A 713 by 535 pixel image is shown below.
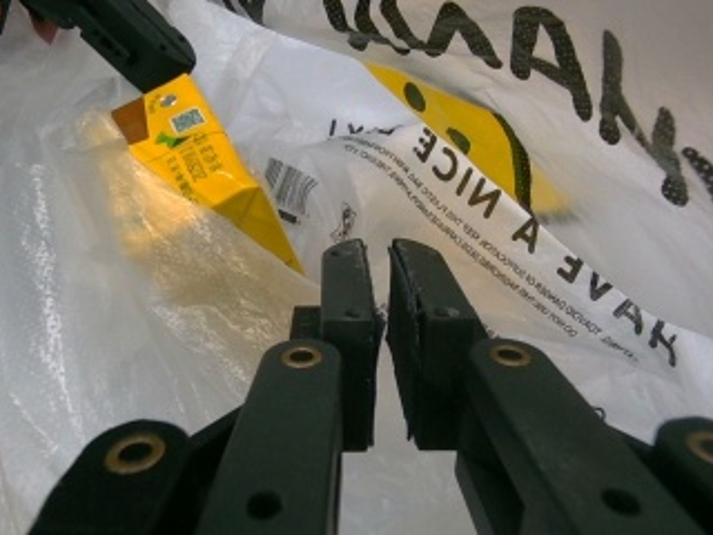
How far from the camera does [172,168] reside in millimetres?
133

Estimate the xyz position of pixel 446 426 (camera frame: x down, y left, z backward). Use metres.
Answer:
(0.026, -0.015, -0.080)

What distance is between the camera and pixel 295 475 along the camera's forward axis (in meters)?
0.051

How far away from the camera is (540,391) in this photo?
6.6cm

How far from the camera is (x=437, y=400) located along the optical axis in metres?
0.079

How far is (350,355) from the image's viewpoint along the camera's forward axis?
7.8cm

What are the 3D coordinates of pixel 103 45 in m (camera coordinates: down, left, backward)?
(-0.092, 0.105, -0.198)

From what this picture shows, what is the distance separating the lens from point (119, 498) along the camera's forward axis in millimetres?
48

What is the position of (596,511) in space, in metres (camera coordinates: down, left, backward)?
(0.024, -0.024, -0.048)

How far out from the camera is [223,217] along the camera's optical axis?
13.1 centimetres

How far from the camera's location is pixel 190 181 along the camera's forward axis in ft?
0.424

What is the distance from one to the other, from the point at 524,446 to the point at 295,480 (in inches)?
1.06

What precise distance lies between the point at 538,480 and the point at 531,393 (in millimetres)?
15

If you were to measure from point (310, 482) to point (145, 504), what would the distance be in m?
0.016

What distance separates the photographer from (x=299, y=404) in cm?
6.1
